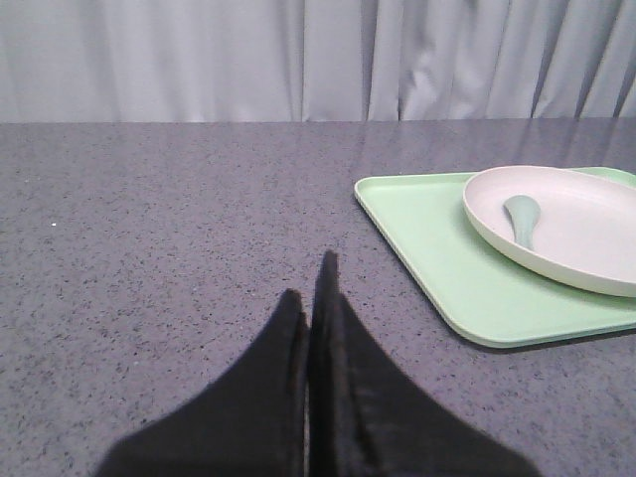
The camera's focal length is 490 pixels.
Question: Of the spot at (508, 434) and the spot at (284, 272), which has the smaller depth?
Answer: spot at (508, 434)

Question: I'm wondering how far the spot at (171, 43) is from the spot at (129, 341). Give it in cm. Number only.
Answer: 46.4

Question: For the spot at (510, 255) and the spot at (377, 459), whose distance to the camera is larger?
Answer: spot at (510, 255)

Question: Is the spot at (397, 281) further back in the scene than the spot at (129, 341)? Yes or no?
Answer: Yes.

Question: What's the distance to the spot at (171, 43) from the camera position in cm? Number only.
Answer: 65.7

